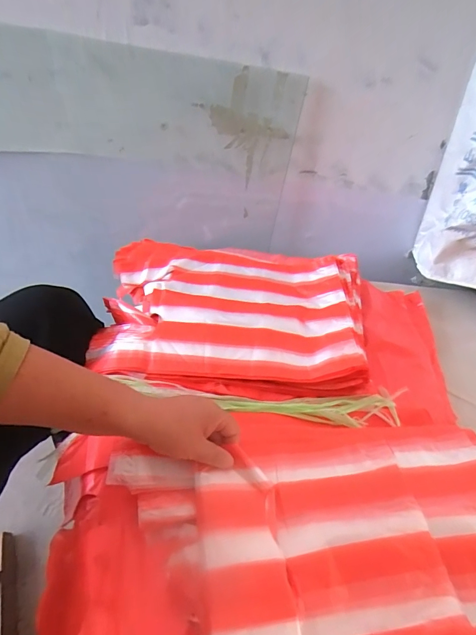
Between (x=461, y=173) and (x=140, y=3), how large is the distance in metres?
0.63

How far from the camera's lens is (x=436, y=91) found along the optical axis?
677 millimetres

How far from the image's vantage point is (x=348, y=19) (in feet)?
2.11

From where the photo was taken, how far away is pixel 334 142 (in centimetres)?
74.0

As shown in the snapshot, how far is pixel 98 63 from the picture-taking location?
611mm

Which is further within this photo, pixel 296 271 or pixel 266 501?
pixel 296 271

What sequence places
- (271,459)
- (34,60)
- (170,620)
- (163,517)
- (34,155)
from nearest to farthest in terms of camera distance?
(170,620) < (163,517) < (271,459) < (34,60) < (34,155)

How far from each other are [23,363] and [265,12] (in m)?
0.62

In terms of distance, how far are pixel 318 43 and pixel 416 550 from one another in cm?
80.8

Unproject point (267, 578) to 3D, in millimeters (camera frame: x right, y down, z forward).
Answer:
(27, 242, 336)

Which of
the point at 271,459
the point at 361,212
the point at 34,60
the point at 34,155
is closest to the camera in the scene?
the point at 271,459

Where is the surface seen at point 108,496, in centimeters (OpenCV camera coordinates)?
(-15.5, 21.3, 42.8)

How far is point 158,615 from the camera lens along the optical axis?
0.35 meters

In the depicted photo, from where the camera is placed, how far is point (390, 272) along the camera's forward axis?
0.96 metres

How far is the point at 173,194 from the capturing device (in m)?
0.85

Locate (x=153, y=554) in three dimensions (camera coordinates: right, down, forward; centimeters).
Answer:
(-8.9, 25.0, 37.9)

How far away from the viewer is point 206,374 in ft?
1.80

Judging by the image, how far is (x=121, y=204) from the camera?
870mm

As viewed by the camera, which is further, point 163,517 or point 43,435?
point 43,435

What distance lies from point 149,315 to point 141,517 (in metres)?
0.32

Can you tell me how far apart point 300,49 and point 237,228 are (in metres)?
0.36

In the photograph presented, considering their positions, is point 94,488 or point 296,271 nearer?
point 94,488

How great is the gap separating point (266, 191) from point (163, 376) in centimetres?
48.8
